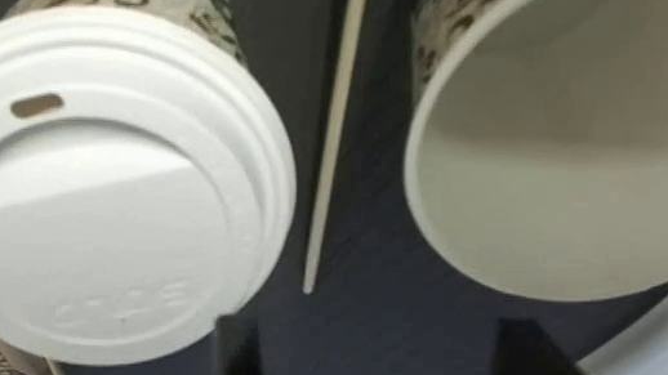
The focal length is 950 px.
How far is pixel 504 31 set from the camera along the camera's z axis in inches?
12.24

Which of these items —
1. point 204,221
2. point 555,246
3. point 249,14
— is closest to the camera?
point 204,221

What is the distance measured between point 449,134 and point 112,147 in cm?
9.7

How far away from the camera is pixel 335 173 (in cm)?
36.2

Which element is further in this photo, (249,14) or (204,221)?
(249,14)

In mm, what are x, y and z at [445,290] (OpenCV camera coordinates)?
(45, 44, 402)

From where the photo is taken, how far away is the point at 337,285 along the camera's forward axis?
395mm

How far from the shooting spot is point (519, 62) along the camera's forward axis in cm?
31.0

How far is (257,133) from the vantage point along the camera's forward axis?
0.21 m

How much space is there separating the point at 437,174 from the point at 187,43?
7.5 cm

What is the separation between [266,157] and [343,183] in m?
0.15

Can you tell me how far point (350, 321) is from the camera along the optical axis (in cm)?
40.8

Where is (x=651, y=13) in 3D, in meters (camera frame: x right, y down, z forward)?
(0.080, -0.044, 0.263)

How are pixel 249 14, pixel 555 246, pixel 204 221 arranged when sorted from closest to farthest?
1. pixel 204 221
2. pixel 555 246
3. pixel 249 14

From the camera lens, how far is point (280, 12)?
0.32 meters

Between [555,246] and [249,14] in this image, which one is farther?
[249,14]

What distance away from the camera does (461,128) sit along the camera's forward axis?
0.873 feet

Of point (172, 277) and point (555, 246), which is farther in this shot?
point (555, 246)

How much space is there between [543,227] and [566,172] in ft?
0.07

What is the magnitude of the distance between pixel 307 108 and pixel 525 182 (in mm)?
103

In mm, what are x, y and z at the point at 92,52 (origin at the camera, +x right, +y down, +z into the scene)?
(-50, -28, 195)

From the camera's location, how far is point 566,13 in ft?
1.01

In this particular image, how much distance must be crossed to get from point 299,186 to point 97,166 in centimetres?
16.7
